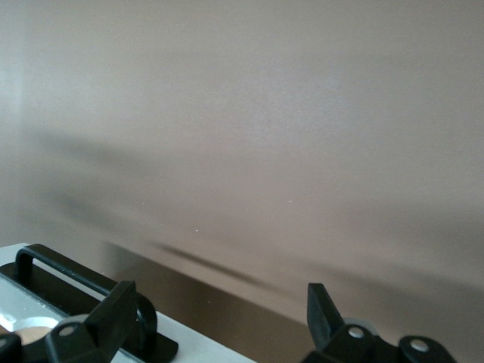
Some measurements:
**Question:** Is the handle seen at (68,273) beyond where the jaws end up after a 0.1 m advance along their pointing direction? Return a boolean.
**Answer:** false

**Question:** The handle seen at (68,273) left of the gripper? Return a boolean.
**Answer:** true

